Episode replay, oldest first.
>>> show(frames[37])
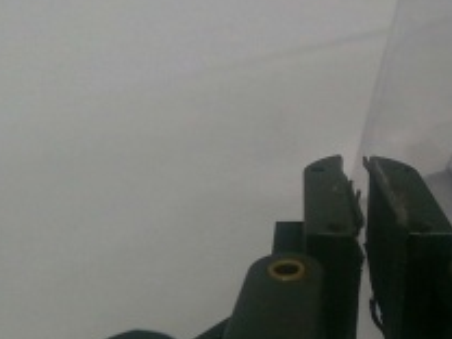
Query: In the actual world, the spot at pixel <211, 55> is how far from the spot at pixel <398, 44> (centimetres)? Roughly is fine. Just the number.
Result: 8
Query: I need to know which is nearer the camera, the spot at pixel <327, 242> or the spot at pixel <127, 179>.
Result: spot at pixel <327, 242>
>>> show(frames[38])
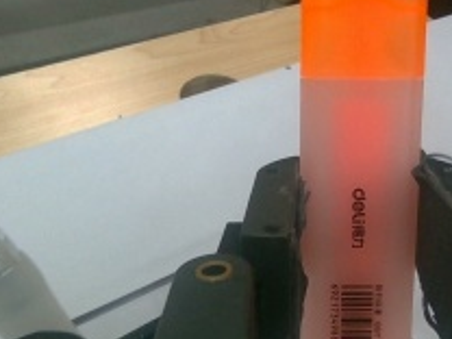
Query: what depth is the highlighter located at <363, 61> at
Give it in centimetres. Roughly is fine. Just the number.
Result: 9
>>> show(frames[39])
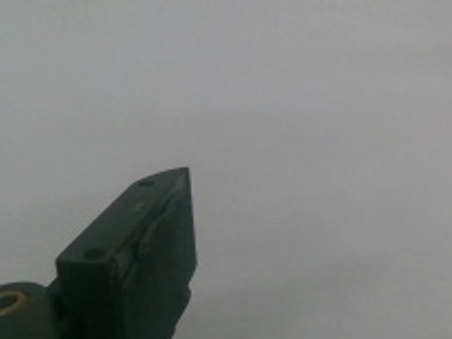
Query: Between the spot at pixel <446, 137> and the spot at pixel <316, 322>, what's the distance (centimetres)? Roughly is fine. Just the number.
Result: 9
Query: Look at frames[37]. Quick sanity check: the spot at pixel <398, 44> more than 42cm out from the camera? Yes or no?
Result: No
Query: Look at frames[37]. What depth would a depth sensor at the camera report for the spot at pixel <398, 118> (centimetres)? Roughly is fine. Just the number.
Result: 17
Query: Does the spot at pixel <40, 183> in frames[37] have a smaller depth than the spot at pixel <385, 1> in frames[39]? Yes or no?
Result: Yes
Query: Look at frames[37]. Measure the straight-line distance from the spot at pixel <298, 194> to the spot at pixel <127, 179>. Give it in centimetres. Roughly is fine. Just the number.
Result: 6
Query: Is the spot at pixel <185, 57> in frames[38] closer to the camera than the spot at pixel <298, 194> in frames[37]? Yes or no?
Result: No
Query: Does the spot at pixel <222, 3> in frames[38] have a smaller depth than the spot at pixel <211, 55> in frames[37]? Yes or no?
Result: No
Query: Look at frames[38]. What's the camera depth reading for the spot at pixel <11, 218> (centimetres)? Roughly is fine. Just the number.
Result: 25
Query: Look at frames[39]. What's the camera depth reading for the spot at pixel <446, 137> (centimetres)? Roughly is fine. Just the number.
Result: 17
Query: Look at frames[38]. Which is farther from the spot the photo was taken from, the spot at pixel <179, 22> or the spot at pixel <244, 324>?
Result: spot at pixel <179, 22>
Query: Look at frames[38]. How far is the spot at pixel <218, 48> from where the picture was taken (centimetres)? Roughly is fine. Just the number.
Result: 40
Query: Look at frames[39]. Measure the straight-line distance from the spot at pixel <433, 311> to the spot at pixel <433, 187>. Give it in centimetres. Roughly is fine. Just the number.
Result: 5
